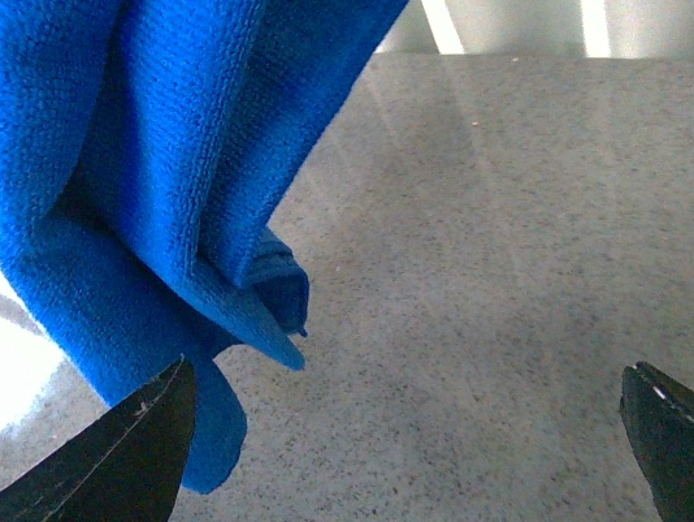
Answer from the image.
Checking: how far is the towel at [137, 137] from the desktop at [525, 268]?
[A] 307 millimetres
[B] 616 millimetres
[A]
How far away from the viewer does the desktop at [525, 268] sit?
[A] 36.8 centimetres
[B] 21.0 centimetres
[A]
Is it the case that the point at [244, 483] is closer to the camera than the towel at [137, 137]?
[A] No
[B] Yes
[A]
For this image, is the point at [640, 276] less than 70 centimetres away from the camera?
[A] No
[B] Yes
[B]
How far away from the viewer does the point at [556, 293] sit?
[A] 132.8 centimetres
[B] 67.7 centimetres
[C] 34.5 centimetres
[C]
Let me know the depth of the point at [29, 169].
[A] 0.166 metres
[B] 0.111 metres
[B]
